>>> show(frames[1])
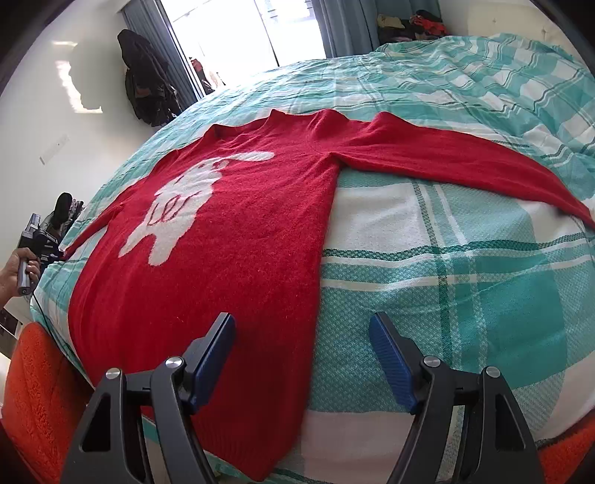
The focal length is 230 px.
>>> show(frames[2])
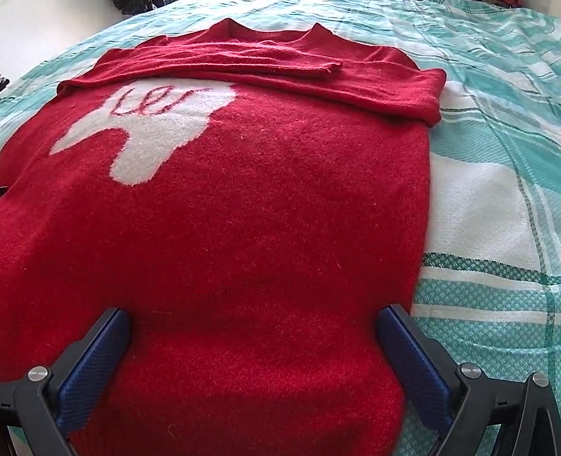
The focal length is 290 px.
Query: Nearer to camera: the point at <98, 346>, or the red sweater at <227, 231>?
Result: The point at <98, 346>
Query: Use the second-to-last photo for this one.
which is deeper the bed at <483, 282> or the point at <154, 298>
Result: The point at <154, 298>
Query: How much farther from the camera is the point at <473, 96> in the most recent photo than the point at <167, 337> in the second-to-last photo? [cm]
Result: 10 centimetres
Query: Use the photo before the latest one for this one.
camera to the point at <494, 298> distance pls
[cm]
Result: 10 centimetres
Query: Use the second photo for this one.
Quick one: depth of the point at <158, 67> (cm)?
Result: 22 centimetres
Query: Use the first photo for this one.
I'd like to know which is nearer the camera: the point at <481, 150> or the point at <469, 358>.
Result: The point at <469, 358>
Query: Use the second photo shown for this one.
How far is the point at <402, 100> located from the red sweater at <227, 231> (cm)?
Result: 17 centimetres
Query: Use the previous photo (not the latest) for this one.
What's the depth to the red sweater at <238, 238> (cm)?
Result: 17 centimetres
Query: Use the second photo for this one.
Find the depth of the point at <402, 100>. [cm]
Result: 19 centimetres
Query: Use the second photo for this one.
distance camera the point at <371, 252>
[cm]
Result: 11 centimetres
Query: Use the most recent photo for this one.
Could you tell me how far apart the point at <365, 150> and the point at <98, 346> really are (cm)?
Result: 14 centimetres
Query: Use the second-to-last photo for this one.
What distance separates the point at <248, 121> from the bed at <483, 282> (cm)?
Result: 47 centimetres
